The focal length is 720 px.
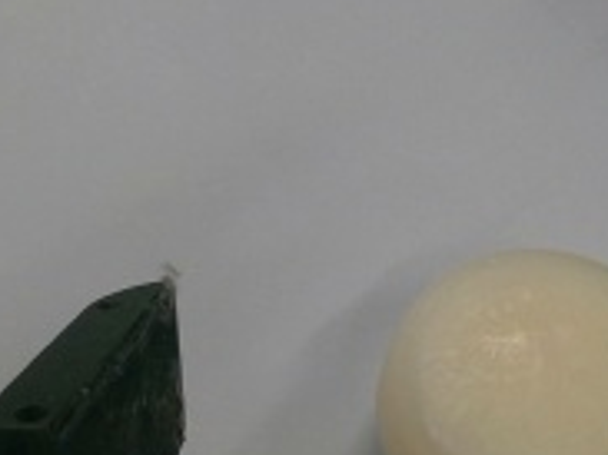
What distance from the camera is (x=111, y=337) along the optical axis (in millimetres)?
84

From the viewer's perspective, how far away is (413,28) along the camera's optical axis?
0.258 meters

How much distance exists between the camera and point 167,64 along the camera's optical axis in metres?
0.244

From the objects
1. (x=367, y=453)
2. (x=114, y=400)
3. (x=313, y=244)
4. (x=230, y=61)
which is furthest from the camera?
(x=230, y=61)

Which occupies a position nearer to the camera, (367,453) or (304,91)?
(367,453)

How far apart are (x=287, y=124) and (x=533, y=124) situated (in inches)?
3.07

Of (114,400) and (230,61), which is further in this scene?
(230,61)

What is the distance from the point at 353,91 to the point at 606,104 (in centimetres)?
8.3

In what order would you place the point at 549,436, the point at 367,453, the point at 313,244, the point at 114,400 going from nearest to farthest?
the point at 114,400 < the point at 549,436 < the point at 367,453 < the point at 313,244

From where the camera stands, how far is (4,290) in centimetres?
19.0

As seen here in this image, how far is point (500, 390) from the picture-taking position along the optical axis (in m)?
0.135

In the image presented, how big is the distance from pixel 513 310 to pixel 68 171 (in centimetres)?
13.5

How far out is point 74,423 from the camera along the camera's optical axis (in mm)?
69

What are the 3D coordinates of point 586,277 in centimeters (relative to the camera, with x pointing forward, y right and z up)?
(15.1, 6.1, -1.1)

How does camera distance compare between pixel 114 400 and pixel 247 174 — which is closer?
pixel 114 400

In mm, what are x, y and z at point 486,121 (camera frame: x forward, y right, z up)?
(230, 58, 34)

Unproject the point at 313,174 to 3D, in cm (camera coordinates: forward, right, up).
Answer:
(21.5, 0.3, 1.5)

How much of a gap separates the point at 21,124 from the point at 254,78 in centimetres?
7.3

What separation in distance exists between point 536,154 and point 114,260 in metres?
0.129

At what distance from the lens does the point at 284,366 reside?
17.6cm

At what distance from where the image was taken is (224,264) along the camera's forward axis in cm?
19.5

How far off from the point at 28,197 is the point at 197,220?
1.92 inches

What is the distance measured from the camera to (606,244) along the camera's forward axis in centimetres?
20.0
